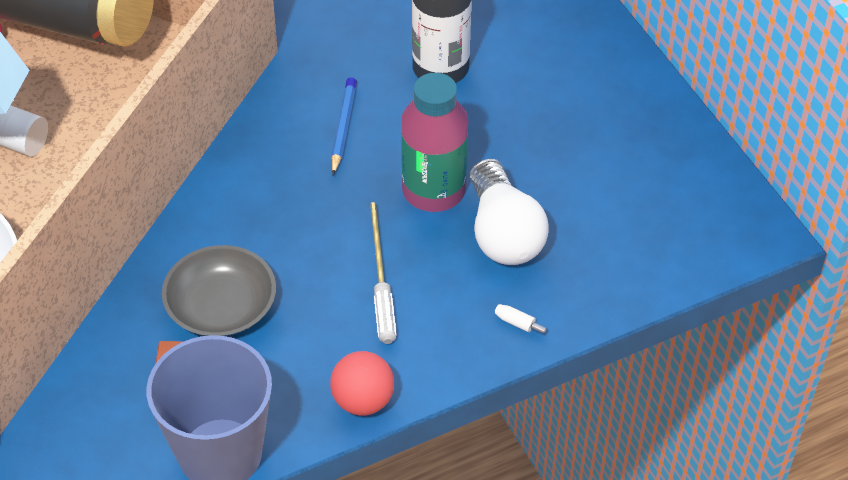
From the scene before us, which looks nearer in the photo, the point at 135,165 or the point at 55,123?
the point at 135,165

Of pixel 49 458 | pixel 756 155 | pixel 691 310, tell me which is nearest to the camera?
pixel 49 458

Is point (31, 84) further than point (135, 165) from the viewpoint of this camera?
Yes

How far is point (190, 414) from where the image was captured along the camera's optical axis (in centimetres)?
114.4

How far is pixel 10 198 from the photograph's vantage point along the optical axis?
4.205ft

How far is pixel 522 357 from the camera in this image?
3.929 feet

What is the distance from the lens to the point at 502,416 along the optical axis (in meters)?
2.145

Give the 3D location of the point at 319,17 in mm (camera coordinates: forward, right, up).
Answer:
(1407, -85, 181)

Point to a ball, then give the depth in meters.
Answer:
[362, 383], 1.137 meters

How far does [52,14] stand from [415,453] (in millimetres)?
958

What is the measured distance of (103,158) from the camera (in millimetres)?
1161

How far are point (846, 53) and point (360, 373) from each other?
15.15 inches

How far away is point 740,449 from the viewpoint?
152.6 cm

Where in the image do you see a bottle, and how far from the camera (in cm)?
[434,145], 122.2 cm

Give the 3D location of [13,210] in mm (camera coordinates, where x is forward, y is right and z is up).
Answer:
(1274, -302, 22)

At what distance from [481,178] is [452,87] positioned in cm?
7.8

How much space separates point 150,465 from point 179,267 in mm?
154

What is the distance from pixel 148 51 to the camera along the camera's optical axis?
4.521 ft

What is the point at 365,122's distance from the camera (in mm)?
1335
